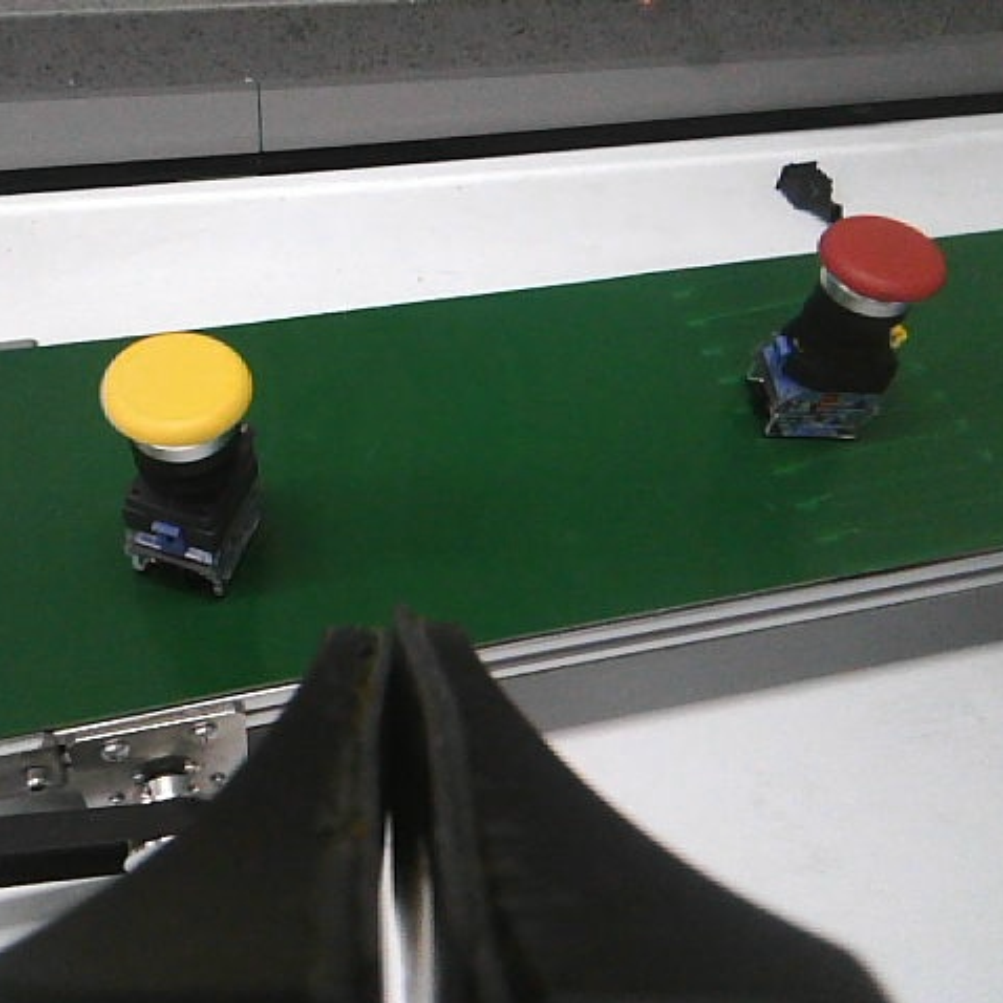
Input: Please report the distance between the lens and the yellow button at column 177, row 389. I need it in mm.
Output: It's 257 mm away.
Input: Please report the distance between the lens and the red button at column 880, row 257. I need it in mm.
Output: It's 305 mm away.
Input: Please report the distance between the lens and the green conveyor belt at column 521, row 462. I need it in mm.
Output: It's 347 mm away.
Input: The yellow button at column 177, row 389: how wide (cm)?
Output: Around 3.7 cm across.
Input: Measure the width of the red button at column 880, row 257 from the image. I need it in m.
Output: I'd estimate 0.034 m.
